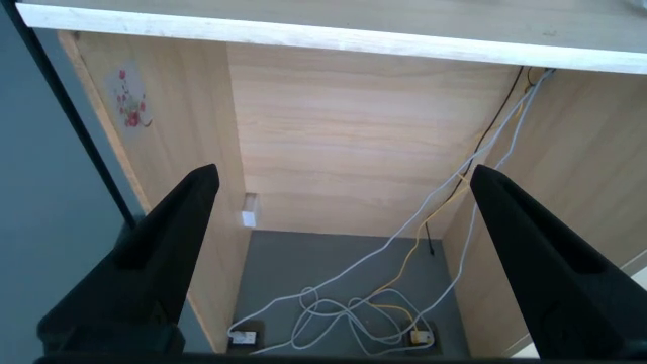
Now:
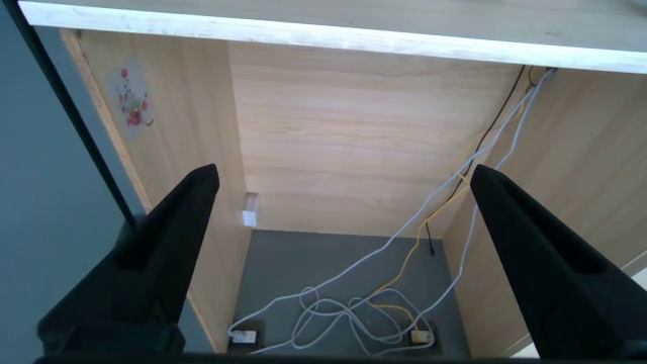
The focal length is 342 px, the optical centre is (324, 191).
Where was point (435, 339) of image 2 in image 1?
[434, 339]
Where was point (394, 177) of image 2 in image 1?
[394, 177]
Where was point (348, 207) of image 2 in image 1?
[347, 208]
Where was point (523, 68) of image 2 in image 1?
[521, 68]
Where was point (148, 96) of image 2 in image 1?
[146, 97]
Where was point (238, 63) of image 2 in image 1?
[236, 63]
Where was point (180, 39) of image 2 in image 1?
[178, 40]
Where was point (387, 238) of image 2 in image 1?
[387, 238]
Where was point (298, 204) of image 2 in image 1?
[298, 205]
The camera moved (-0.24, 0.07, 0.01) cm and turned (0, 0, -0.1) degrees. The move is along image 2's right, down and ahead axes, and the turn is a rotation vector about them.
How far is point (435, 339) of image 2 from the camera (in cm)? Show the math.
Same point in image 1: (434, 339)
Lens distortion: small
With the camera's turn undone = (434, 339) rotated by (0, 0, 0.1) degrees = (434, 339)
Disparity in x = 434 - 435 = -1 px, too small to triangulate
Estimated depth ≈ 106.0 cm
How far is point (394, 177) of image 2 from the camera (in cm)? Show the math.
Same point in image 1: (394, 177)
Lens distortion: small
With the camera's turn undone = (394, 177) rotated by (0, 0, 0.1) degrees = (394, 177)
Disparity in x = 394 - 394 = 0 px, too small to triangulate
Estimated depth ≈ 106.2 cm
